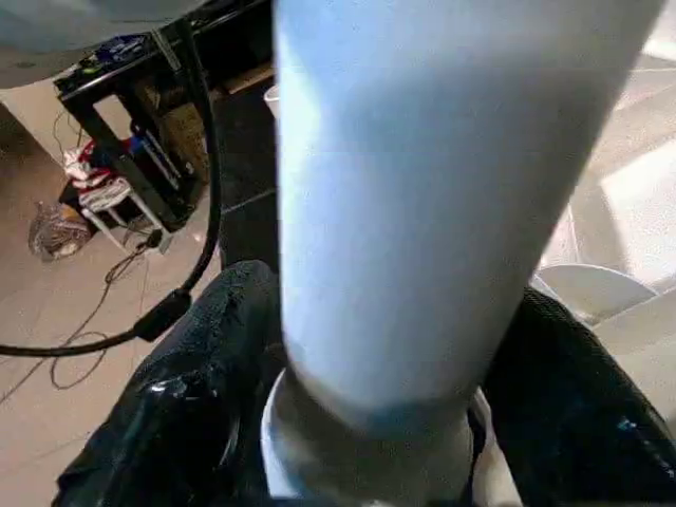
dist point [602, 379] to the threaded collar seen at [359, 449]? approximately 0.043 m
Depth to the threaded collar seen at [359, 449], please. approximately 0.077 m
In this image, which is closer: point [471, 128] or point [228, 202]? point [471, 128]
